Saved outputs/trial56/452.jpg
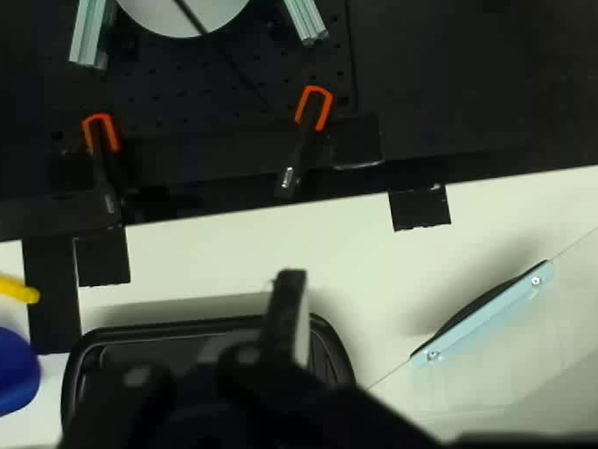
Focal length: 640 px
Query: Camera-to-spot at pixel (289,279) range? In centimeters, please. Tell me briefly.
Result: About 15.1 cm.
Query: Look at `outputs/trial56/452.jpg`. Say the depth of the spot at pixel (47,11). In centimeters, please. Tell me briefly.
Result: The camera is 66.1 cm from the spot at pixel (47,11).
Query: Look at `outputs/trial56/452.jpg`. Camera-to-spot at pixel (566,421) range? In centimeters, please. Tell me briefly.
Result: Its depth is about 52.4 cm.
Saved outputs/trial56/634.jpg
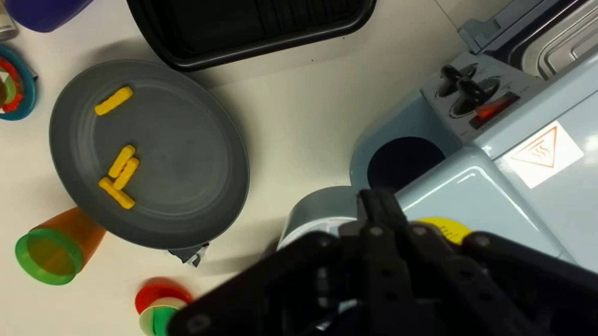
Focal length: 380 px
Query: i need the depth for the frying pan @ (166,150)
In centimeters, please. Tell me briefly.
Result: Around 48.6 cm.
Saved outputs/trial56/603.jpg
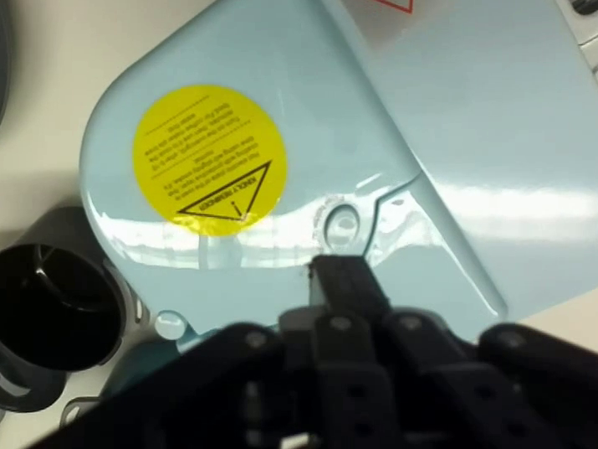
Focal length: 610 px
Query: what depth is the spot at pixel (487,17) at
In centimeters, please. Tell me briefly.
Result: Somewhere near 22.5 cm.
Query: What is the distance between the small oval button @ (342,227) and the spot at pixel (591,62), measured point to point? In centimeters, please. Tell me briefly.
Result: They're about 11.1 cm apart.
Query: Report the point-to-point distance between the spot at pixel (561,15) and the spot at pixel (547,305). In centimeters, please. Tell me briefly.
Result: They're about 11.7 cm apart.
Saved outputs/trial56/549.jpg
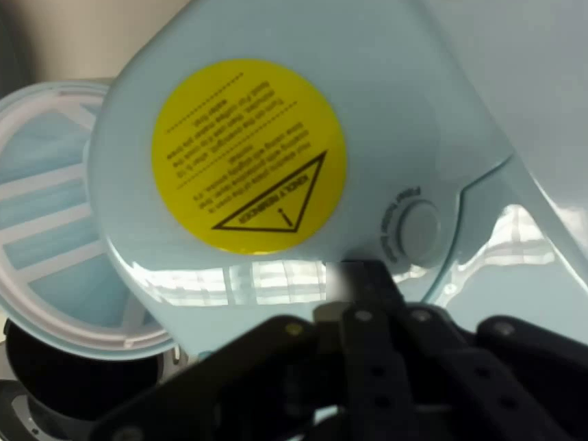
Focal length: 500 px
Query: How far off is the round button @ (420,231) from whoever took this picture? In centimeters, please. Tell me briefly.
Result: The camera is 16.7 cm from the round button @ (420,231).
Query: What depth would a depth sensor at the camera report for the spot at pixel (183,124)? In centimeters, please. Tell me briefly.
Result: Its depth is about 16.0 cm.
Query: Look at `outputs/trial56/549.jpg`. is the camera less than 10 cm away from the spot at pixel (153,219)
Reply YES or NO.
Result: NO
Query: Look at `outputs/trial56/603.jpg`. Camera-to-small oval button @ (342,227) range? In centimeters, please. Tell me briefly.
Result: It's about 25.4 cm away.
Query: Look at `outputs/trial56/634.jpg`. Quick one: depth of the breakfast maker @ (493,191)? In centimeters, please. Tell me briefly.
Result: The depth is 23.8 cm.
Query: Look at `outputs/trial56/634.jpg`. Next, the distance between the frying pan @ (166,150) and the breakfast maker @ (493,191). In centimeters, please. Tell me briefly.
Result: 38.5 cm
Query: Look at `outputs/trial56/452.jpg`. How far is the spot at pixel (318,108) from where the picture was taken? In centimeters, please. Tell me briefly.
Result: It's roughly 60.4 cm from the lens.
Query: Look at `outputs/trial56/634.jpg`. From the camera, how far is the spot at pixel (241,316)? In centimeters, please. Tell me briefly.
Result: Close to 8.9 cm.
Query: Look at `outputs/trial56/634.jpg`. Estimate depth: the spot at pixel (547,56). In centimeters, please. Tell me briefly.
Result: Looks like 28.7 cm.
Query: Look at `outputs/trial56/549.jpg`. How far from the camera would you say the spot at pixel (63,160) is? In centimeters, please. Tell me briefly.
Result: 20.9 cm.
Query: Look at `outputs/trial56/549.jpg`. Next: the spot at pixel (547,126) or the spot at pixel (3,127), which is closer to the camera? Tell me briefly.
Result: The spot at pixel (547,126) is in front.
